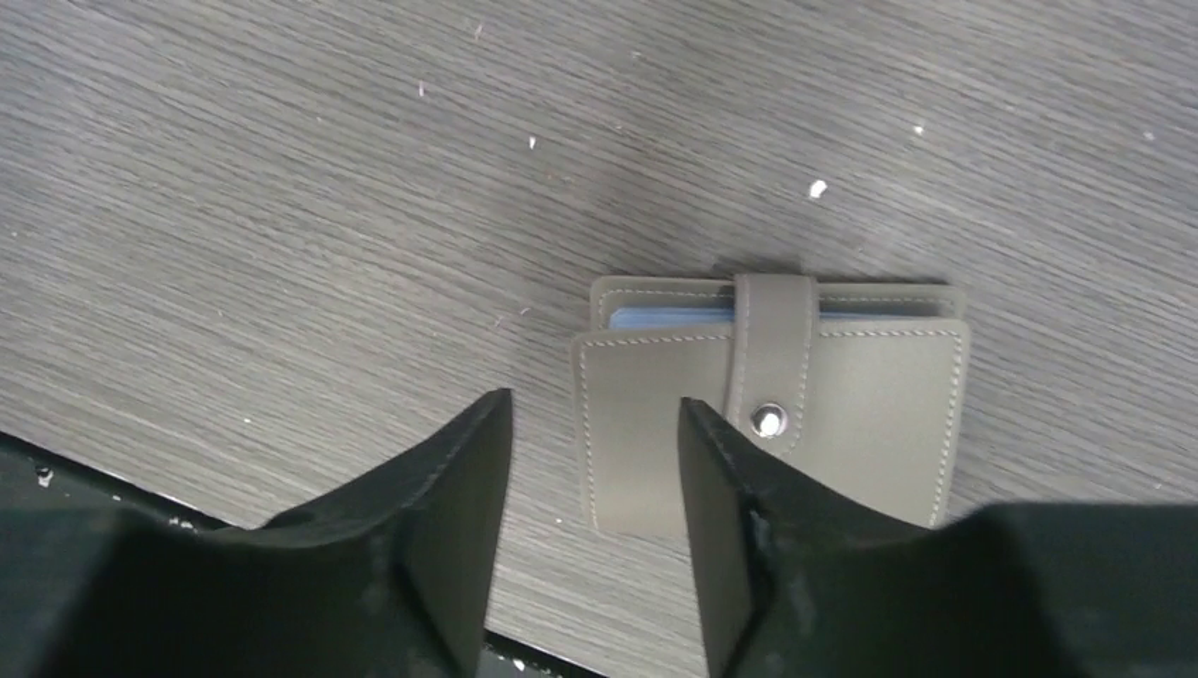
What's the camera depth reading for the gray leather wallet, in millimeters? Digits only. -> 162
